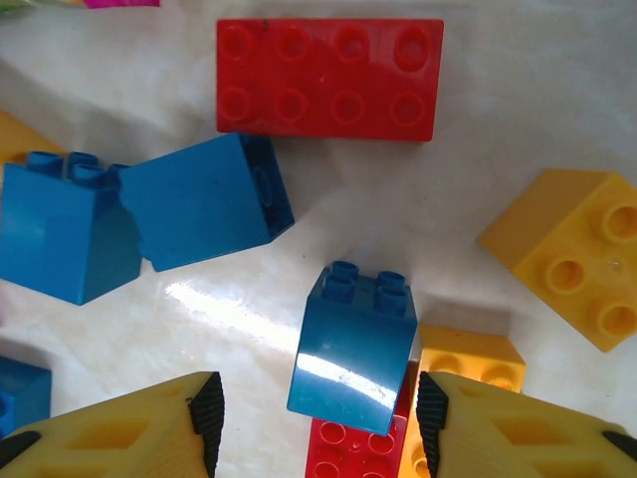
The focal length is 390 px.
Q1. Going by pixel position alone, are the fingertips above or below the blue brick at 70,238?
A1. Below

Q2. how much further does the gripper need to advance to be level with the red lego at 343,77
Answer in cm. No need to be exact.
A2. 5 centimeters

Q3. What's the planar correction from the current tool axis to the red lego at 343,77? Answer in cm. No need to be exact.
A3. Right 1 centimeter; up 7 centimeters

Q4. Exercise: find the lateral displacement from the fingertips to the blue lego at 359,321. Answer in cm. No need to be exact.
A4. Right 1 centimeter

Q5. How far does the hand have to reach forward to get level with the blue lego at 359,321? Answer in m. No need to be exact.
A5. 0.02 meters

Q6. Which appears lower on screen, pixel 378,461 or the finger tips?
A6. Pixel 378,461

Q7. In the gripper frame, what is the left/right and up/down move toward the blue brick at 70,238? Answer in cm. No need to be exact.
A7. Left 8 centimeters; up 2 centimeters

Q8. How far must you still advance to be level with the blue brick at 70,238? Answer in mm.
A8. 39 millimeters

